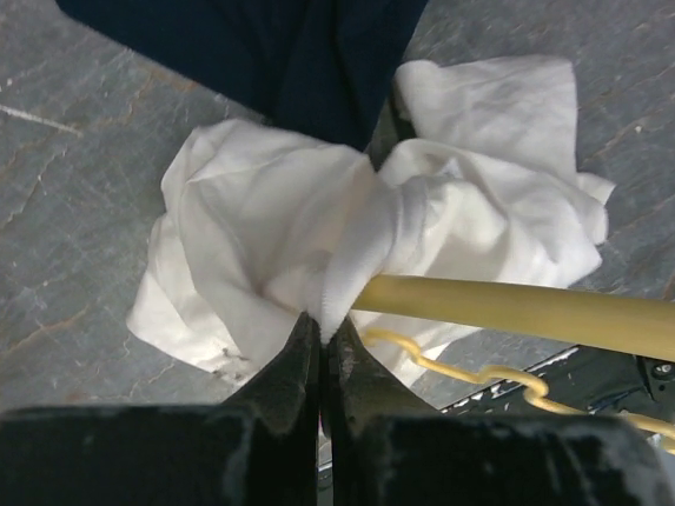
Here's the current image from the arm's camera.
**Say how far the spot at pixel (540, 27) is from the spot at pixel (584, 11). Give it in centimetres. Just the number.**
4.0

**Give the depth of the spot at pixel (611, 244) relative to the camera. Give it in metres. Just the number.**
0.382

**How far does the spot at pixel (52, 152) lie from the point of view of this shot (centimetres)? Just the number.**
29.4

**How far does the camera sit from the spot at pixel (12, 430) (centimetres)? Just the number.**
3.3

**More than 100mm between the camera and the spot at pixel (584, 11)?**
Yes.

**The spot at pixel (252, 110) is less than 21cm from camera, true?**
No.

